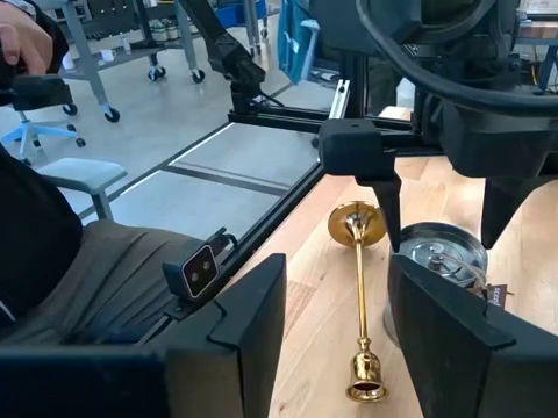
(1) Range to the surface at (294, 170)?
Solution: 2.28 metres
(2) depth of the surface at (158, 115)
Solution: 3.28 metres
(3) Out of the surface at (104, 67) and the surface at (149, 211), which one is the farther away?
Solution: the surface at (104, 67)
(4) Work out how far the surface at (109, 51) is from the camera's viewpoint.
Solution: 3.54 metres
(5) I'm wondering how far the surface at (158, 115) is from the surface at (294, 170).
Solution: 1.60 metres
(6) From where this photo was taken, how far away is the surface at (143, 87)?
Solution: 3.99 metres
